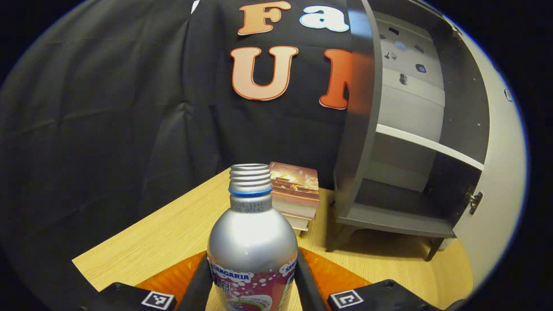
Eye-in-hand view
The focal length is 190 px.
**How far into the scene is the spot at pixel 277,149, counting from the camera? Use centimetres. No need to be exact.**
81 cm or so.

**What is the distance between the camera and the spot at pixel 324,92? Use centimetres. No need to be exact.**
Estimated at 70 cm.

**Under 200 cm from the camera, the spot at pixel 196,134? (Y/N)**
Y.

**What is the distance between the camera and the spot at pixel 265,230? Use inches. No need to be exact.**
4 in, roughly.

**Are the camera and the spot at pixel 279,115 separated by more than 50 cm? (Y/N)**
Y.

